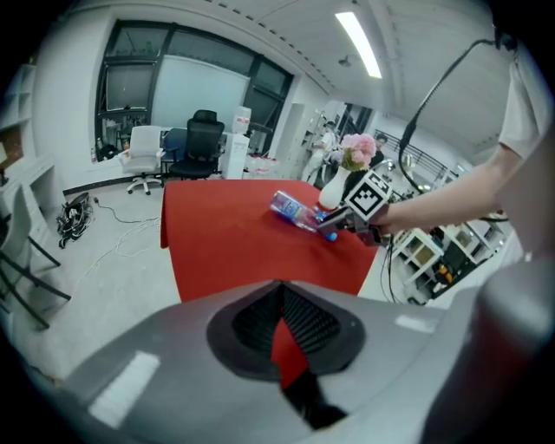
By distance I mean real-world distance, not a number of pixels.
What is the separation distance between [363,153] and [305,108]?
2.774 m

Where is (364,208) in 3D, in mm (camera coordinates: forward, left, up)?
(235, -174, 14)

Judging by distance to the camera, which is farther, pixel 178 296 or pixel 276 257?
pixel 178 296

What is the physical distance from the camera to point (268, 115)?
268.0 cm

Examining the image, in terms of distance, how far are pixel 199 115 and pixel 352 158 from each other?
189.8 centimetres

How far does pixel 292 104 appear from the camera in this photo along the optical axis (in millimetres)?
2429

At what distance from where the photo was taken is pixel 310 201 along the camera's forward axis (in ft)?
1.997

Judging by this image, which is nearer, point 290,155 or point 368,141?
point 368,141

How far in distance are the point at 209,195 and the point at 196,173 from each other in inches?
47.66

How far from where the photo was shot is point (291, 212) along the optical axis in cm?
37.6

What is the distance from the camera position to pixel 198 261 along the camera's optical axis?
21.1cm

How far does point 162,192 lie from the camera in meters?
1.445

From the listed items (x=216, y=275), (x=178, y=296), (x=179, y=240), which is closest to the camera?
(x=216, y=275)

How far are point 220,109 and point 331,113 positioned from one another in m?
3.354

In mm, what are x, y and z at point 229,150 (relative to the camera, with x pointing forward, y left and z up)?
(2028, 838, 1118)

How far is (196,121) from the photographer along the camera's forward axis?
1335mm

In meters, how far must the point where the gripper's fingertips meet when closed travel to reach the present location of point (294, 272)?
0.166

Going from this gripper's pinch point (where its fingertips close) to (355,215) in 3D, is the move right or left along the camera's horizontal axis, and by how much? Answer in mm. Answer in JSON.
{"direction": "right", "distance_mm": 159}

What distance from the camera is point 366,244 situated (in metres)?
0.284

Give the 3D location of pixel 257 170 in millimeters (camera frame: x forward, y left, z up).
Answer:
(2750, 445, 991)

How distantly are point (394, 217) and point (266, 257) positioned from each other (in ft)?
0.912

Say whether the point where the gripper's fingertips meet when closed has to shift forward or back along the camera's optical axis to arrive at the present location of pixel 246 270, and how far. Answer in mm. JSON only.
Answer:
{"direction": "forward", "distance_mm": 121}

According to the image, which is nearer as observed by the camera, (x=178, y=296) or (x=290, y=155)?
(x=178, y=296)

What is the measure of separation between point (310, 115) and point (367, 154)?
292.6 centimetres

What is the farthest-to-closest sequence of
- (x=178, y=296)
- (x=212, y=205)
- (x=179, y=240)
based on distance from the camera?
(x=178, y=296), (x=212, y=205), (x=179, y=240)

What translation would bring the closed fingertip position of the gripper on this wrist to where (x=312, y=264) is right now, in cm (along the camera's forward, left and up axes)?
(18.6, -7.4, -6.2)

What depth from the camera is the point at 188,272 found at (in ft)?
0.612
